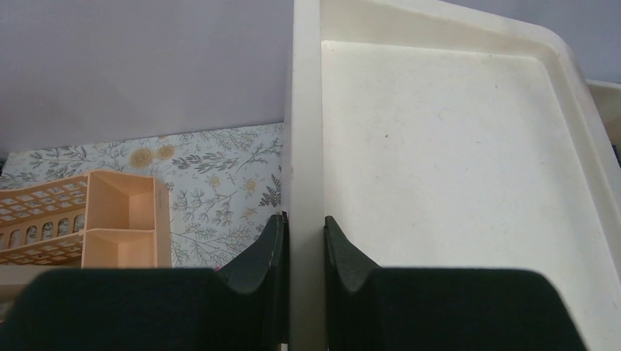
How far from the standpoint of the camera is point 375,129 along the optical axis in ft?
0.589

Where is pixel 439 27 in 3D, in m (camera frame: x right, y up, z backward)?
(0.080, 0.095, -0.197)

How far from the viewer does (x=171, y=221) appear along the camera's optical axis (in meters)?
0.465

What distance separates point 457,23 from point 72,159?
0.597m

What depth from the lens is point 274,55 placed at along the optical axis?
39.9cm

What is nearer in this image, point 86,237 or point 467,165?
point 467,165

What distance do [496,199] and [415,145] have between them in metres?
0.053

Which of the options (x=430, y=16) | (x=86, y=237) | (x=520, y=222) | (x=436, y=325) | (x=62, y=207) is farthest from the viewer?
(x=62, y=207)

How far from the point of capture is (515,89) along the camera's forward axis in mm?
207

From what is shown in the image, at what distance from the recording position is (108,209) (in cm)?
42.6

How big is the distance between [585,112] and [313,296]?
0.208 metres

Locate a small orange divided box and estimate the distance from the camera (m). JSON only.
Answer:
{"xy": [121, 219], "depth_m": 0.449}

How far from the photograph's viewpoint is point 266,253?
0.308 ft

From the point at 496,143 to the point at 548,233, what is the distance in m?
0.058

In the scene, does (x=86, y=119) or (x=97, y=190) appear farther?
(x=86, y=119)

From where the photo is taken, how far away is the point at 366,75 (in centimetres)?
19.1

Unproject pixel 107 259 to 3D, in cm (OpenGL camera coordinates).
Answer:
(-26.2, -10.4, -39.9)

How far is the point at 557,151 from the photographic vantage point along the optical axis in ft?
0.632
